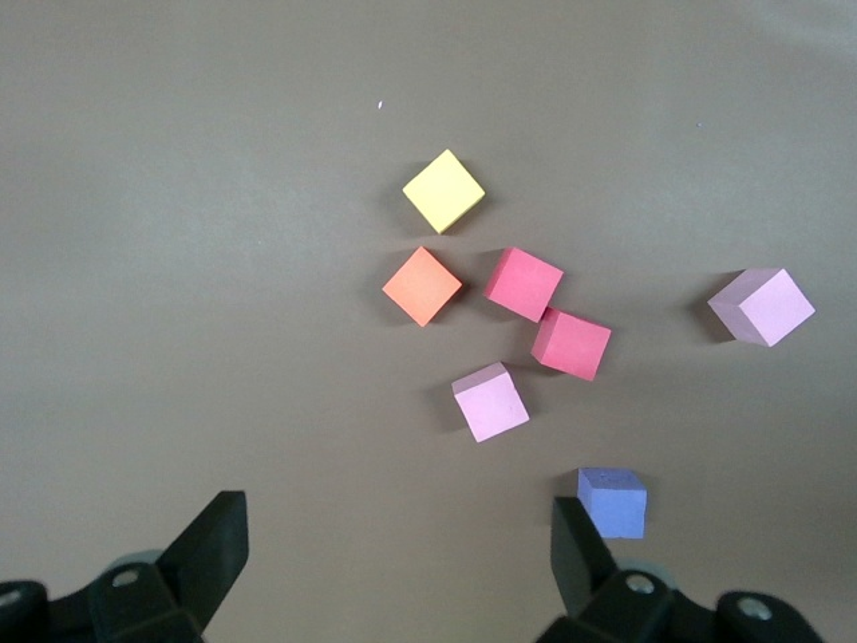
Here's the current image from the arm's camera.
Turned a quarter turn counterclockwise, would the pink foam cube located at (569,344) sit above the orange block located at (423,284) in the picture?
yes
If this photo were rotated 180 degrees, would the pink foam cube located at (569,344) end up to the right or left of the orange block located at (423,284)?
left
